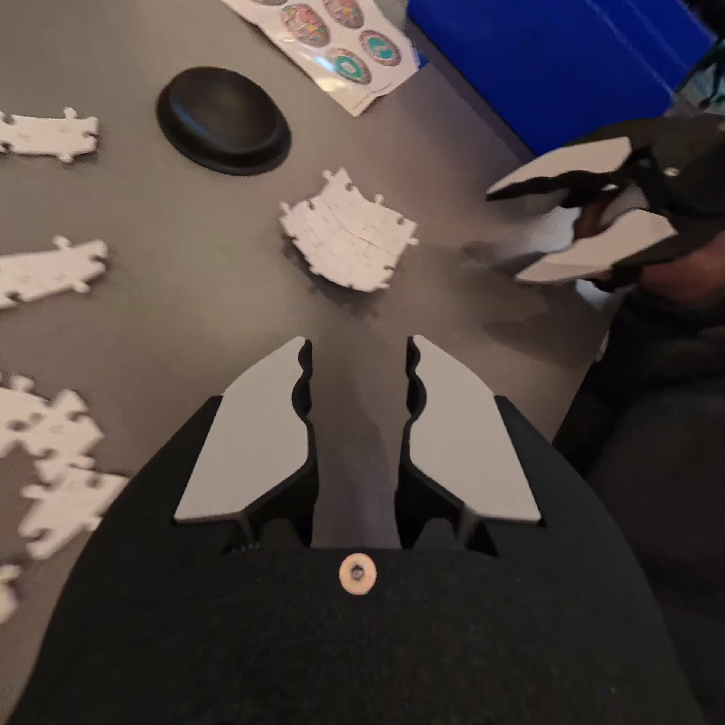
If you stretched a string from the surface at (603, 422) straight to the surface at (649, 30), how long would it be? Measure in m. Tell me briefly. Just about 0.467 meters.
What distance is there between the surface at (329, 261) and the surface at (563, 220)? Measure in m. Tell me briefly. Looks like 0.288 meters.
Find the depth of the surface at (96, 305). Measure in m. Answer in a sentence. It's 0.168 meters away.
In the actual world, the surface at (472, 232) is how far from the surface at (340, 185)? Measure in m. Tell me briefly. Somewhere around 0.133 meters.
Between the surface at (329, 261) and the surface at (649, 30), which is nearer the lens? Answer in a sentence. I'd say the surface at (329, 261).
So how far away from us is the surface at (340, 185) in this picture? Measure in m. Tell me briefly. 0.230 meters or so.
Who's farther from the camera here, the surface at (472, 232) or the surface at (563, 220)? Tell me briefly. The surface at (563, 220).
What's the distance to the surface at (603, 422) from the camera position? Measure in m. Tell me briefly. Roughly 0.271 meters from the viewpoint.
